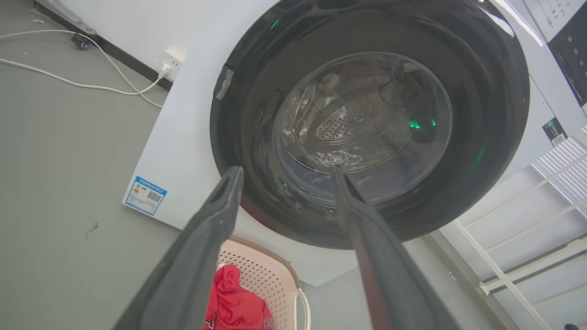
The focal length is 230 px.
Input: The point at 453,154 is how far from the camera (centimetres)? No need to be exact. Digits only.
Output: 38
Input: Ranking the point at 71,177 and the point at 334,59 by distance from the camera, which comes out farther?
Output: point at 71,177
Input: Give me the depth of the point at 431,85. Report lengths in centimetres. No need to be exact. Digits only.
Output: 34
